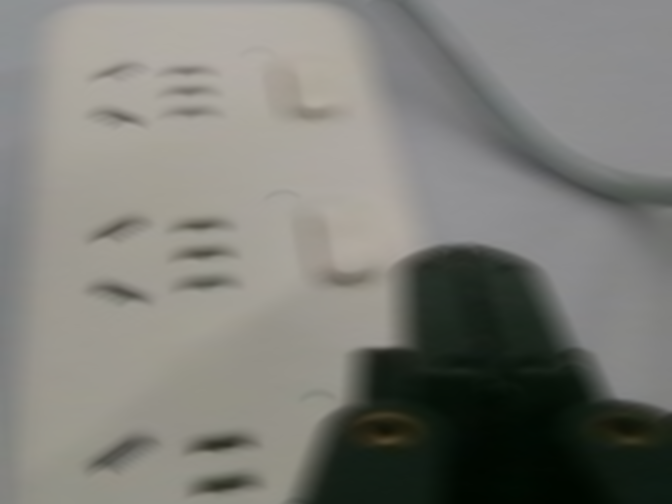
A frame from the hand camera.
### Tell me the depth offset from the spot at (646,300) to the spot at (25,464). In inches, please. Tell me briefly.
Just about -2.5 inches.

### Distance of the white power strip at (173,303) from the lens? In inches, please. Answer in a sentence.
Its depth is about 5.0 inches.

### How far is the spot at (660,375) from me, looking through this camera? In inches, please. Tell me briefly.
About 6.3 inches.

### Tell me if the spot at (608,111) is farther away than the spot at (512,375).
yes

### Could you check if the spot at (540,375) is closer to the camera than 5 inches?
yes

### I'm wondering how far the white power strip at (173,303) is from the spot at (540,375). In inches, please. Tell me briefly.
Straight line: 2.8 inches.

